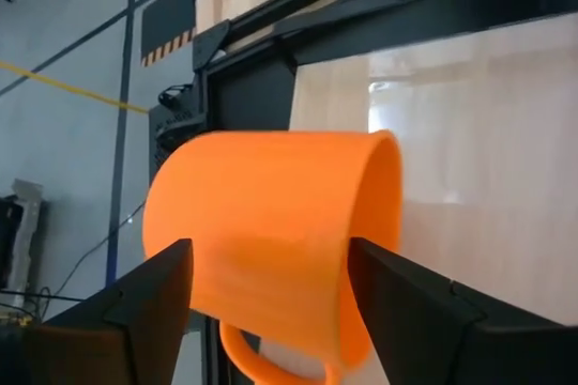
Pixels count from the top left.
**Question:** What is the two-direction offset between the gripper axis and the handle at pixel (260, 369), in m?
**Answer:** Left by 0.001m, down by 0.079m.

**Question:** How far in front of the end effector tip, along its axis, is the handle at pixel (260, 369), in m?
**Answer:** 0.031m.

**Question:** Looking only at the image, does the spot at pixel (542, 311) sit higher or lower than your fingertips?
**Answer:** Lower.

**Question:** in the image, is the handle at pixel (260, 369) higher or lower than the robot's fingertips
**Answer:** Lower.

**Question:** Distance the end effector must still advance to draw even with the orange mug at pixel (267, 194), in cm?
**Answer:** 1.4cm.

